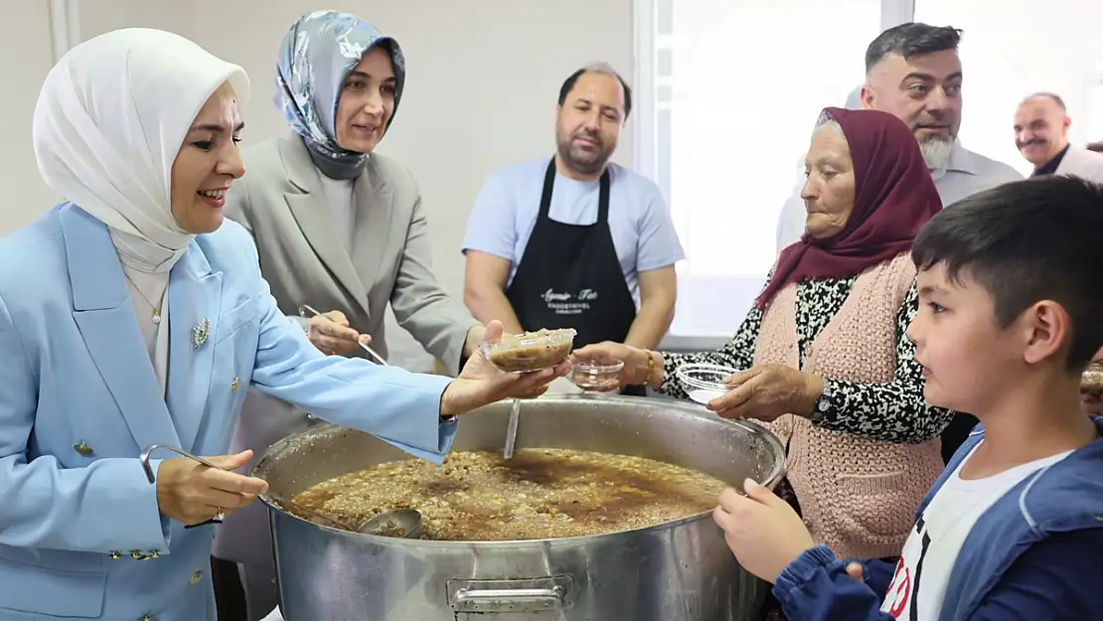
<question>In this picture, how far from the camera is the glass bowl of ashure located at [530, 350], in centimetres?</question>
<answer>roughly 181.2 cm</answer>
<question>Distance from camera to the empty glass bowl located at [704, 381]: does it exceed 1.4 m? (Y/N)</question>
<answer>Y</answer>
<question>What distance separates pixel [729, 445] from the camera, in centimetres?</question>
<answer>roughly 198.5 cm</answer>
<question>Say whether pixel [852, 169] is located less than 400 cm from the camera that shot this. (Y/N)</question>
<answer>Y</answer>
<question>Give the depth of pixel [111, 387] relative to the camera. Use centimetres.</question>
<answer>roughly 161.7 cm</answer>
